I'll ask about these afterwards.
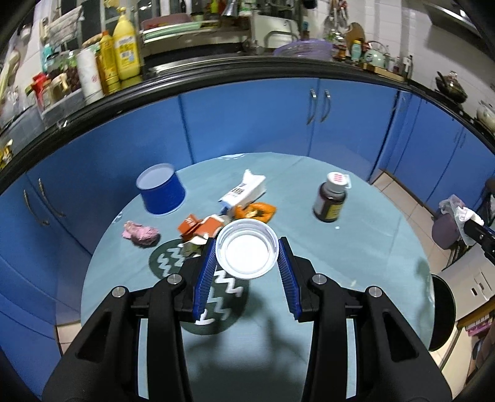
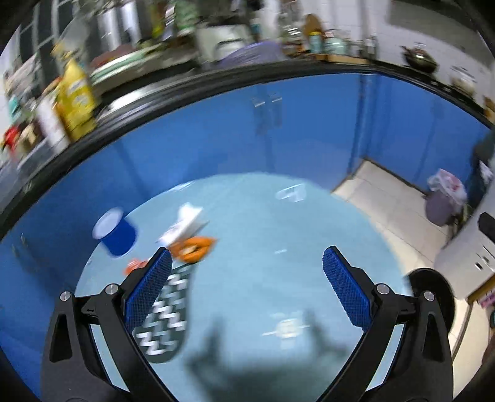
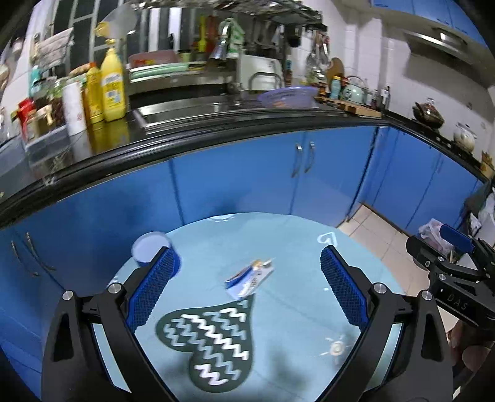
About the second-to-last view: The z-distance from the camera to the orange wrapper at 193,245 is 10.5 inches.
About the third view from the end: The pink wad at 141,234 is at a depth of 9.4 inches.
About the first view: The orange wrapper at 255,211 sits 11.0 inches from the camera.
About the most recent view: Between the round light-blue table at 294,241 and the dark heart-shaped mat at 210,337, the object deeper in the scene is the round light-blue table.
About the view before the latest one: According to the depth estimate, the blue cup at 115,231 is 10.3 inches from the camera.
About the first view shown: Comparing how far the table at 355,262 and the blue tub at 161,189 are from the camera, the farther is the blue tub.
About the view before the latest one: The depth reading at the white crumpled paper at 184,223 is 11.0 inches.
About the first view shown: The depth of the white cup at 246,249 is 4.9 inches.
